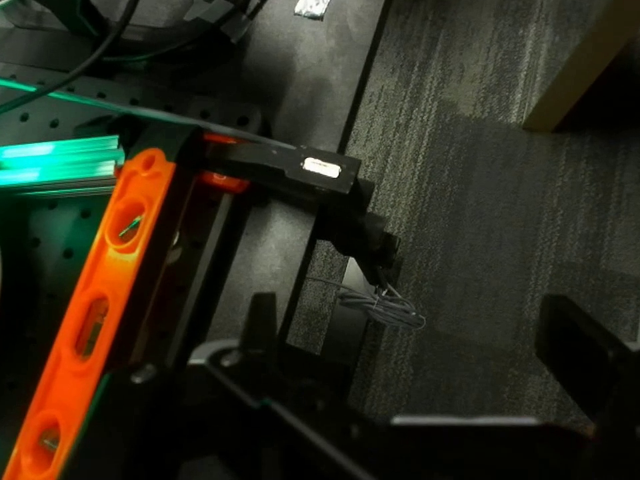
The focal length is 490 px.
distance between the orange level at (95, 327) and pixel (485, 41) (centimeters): 107.1
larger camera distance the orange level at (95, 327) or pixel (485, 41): pixel (485, 41)
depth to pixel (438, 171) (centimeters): 101.2
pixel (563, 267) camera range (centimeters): 90.7
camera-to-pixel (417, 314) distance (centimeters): 67.2
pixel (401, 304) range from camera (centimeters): 66.3
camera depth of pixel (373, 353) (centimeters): 93.7
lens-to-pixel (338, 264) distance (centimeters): 103.7
